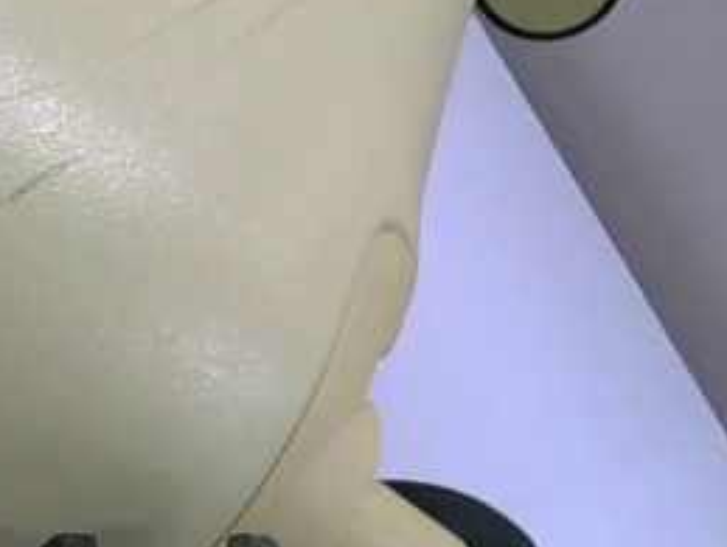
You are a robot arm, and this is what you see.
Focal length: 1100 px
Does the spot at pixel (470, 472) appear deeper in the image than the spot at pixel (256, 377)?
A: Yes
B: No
A: Yes
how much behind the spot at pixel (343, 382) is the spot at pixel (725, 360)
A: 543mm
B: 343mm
A: 543mm
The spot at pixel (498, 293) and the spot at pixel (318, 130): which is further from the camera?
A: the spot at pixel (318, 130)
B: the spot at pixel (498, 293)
B: the spot at pixel (498, 293)
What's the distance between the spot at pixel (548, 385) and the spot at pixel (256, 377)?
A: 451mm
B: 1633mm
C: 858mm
A: 451mm
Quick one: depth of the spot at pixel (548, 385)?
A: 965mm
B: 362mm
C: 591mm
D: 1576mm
C: 591mm
